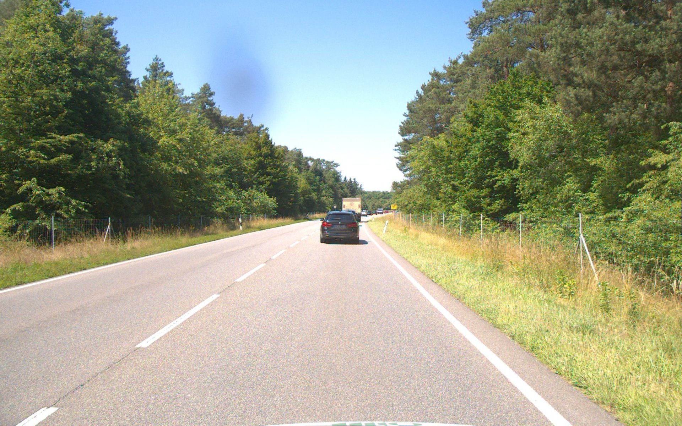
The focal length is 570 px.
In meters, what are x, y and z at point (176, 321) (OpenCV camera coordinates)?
(-2.37, 1.47, 7.95)

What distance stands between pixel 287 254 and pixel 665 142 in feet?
39.9

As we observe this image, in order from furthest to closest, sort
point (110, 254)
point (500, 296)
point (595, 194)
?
point (595, 194)
point (110, 254)
point (500, 296)

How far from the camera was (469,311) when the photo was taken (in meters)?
8.92

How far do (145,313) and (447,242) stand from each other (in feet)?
56.7

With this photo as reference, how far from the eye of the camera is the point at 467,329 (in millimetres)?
7539

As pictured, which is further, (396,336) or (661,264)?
(661,264)

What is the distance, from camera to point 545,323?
7130 mm

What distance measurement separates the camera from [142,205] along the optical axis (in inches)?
1296

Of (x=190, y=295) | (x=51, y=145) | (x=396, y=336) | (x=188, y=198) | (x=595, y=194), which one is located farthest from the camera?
(x=188, y=198)

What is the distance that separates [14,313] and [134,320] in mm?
2048

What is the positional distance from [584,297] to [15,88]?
25051 millimetres

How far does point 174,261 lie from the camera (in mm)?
16882

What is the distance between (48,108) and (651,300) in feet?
82.7

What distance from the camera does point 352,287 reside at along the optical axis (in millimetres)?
11652

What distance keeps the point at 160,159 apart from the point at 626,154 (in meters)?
26.6

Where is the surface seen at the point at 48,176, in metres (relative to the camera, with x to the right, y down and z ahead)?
(-14.03, -1.49, 27.00)

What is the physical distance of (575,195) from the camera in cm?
2347

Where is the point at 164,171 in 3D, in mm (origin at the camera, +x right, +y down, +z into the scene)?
(-11794, -2353, 37247)

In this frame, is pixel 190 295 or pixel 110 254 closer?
pixel 190 295

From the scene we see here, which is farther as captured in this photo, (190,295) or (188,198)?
(188,198)

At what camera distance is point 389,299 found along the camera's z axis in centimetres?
1007

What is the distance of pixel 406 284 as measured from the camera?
12.2m
